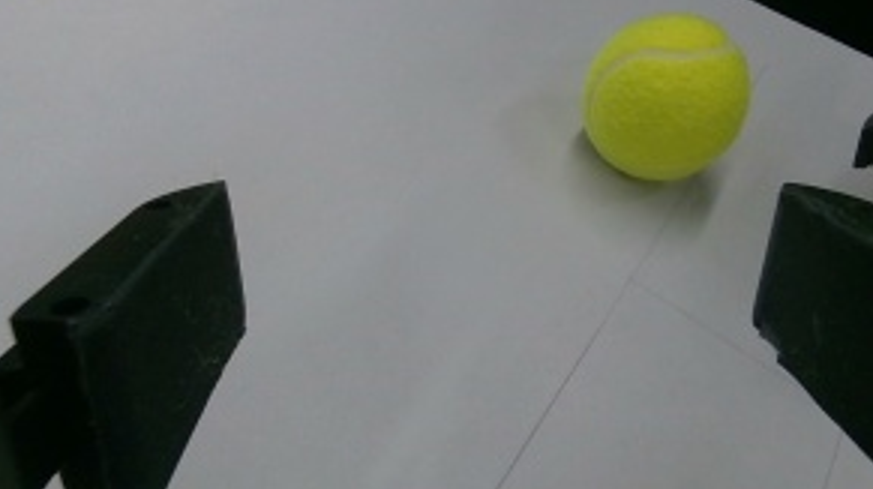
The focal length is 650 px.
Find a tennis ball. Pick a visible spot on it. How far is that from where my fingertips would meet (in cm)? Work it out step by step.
Where the fingertips would meet: at (487, 248), depth ≈ 10.8 cm
Tennis ball: at (667, 73), depth ≈ 24.3 cm
Forward = object depth - fingertip depth = 24.3 - 10.8 = 13.5 cm
Right of the fingertips ≈ 7.3 cm
Down from the fingertips ≈ -7.1 cm
Total distance = √(forward² + right² + down²) = √(13.5² + 7.3² + (-7.1)²) = 16.9 cm
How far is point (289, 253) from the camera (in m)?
0.236
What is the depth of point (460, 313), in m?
0.235
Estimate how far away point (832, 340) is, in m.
0.087
